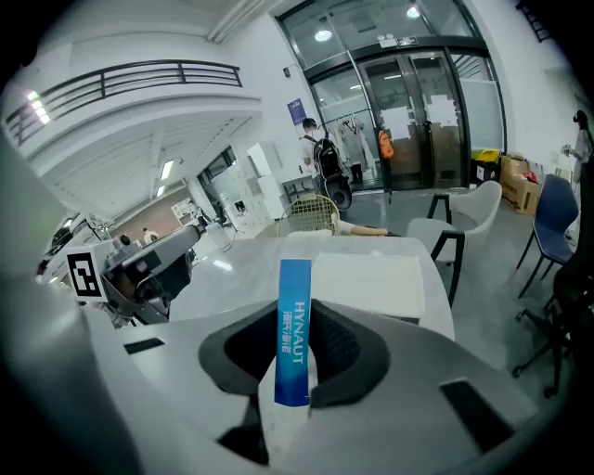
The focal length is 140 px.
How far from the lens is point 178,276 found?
169mm

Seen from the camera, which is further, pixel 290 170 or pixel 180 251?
pixel 290 170

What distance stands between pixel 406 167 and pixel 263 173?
9.860 ft

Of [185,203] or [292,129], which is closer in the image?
[292,129]

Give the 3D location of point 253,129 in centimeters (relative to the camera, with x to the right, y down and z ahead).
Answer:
(-104.4, -248.4, 283.4)

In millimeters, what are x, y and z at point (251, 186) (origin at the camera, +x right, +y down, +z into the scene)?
(-1085, -1081, 3105)

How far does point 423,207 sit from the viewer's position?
1786 millimetres

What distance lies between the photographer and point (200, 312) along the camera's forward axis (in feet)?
1.454

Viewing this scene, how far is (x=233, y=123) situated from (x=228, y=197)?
2.495 meters

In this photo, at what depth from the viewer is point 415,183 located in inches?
87.82

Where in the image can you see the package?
(293, 325)

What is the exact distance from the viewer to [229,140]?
332.9 cm

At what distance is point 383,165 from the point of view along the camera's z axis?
235.0cm

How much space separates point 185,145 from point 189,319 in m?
4.319

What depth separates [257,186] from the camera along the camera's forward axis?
319.2 cm

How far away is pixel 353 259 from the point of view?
1.157ft

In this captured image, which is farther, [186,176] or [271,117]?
[186,176]

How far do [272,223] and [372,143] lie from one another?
2.927 m
